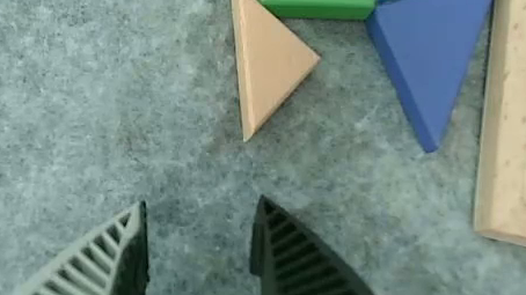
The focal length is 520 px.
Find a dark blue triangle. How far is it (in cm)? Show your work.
Position in the image: (423, 34)
Endpoints: (368, 29), (467, 63)
Apparent size = √((467 - 368)² + (63 - 29)²) = 105 px
Actual size ≈ 3.1 cm
Distance = focal length · actual size / apparent size = 520 · 3.1 / 105 = 15.4 cm
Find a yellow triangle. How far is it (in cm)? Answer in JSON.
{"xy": [274, 59], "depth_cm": 15.3}
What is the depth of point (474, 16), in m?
0.165
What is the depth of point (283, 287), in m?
0.102
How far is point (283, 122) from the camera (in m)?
0.159
